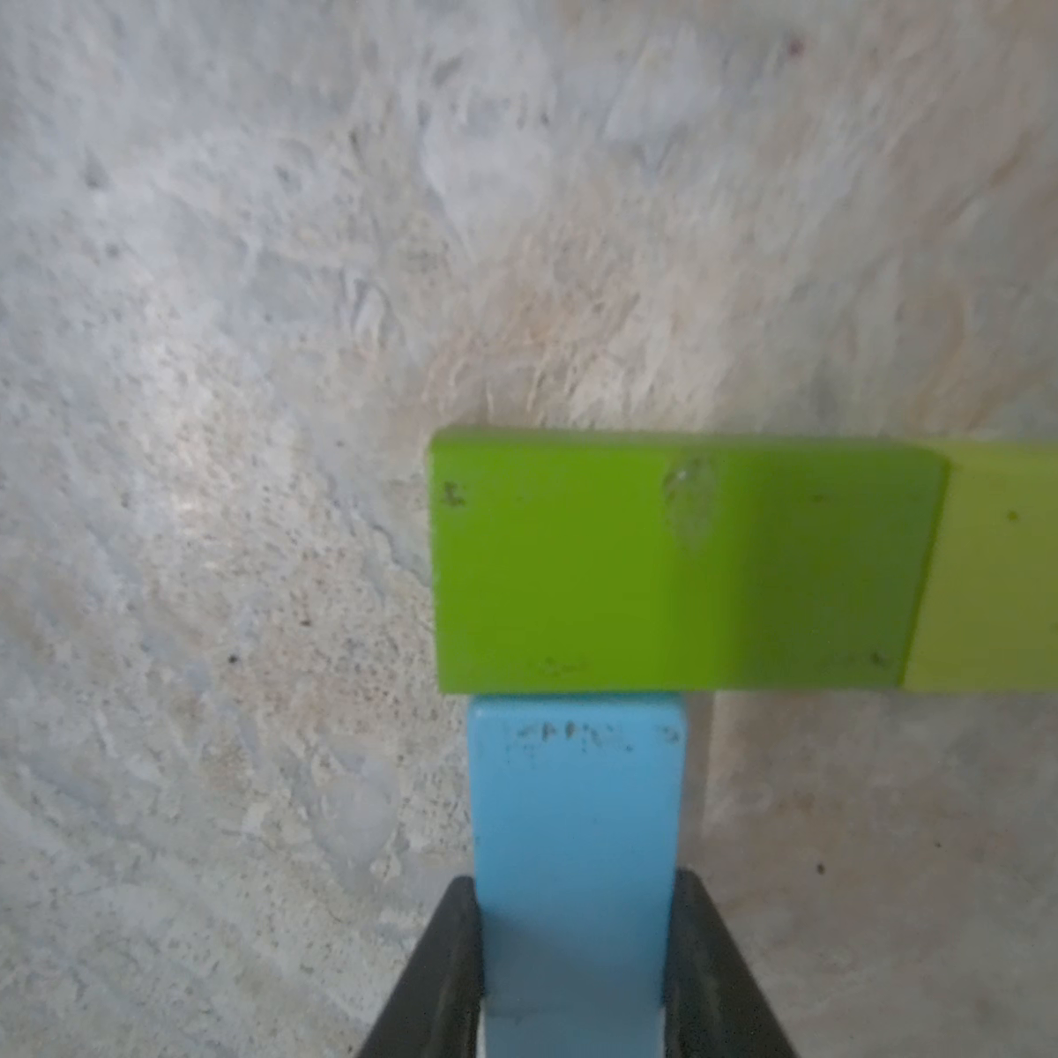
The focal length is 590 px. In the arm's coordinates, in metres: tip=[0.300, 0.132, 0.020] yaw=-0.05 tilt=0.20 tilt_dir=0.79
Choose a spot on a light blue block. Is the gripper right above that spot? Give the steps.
Light blue block: at (577, 796)
Spot straight below the gripper: (572, 899)
Offset right in the picture ≈ -0.001 m
Offset up in the picture ≈ 0.025 m
Picture right, in the arm's axes = (cos(yaw), sin(yaw)) = (cos(-0.05), sin(-0.05)) = (0.999, -0.050)
Picture up, in the arm's axes = (-sin(yaw), cos(yaw)) = (0.050, 0.999)
Move = offset right × picture right + offset up × picture up = -0.001 × (0.999, -0.050) + 0.025 × (0.050, 0.999) = (0.000, 0.025) m
Goal = tip + move = (0.300, 0.132) + (0.000, 0.025) = (0.300, 0.157) m
Length of the move = √(0.000² + 0.025²) = 0.025 m
Lined up (within 0.02 m)? 0.025 ≥ 0.02, so no
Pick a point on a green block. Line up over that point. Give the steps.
Green block: at (681, 564)
Spot straight below the gripper: (572, 899)
Offset right in the picture ≈ 0.011 m
Offset up in the picture ≈ 0.056 m
Picture right, in the arm's axes = (cos(yaw), sin(yaw)) = (cos(-0.05), sin(-0.05)) = (0.999, -0.050)
Picture up, in the arm's axes = (-sin(yaw), cos(yaw)) = (0.050, 0.999)
Move = offset right × picture right + offset up × picture up = 0.011 × (0.999, -0.050) + 0.056 × (0.050, 0.999) = (0.014, 0.055) m
Goal = tip + move = (0.300, 0.132) + (0.014, 0.055) = (0.314, 0.187) m
Length of the move = √(0.014² + 0.055²) = 0.057 m
Already lined up (within 0.02 m)? 0.057 ≥ 0.02, so no
